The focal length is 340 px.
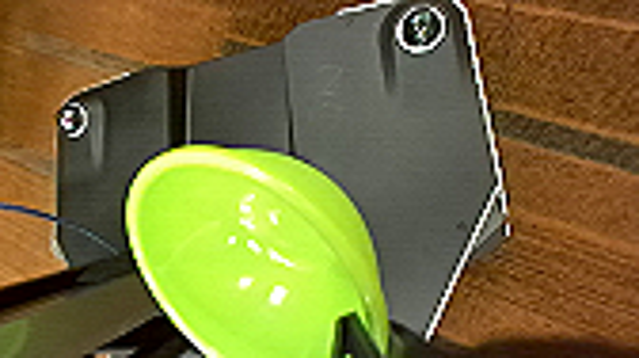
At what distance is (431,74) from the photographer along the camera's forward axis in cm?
40.0

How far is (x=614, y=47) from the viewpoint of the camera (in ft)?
1.906

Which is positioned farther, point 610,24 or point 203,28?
point 203,28

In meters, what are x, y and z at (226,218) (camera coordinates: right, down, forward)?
(-0.044, 0.019, 0.165)

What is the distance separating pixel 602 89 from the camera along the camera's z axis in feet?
1.917

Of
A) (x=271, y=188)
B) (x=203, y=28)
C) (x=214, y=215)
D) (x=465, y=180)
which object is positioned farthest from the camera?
(x=203, y=28)

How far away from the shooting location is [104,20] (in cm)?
88.4

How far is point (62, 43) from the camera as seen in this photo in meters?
0.923

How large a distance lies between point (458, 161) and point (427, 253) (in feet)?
0.351

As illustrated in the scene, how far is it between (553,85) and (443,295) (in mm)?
468

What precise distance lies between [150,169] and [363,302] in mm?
93

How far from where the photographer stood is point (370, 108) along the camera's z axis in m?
0.420

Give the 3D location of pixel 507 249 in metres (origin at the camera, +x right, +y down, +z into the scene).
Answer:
(0.342, 0.128, 0.621)

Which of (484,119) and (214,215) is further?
(484,119)

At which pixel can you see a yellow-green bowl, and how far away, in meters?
[252,260], 0.170 meters

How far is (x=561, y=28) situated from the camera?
1.976 feet

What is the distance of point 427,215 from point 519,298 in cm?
37.5

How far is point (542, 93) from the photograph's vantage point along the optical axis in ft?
1.998
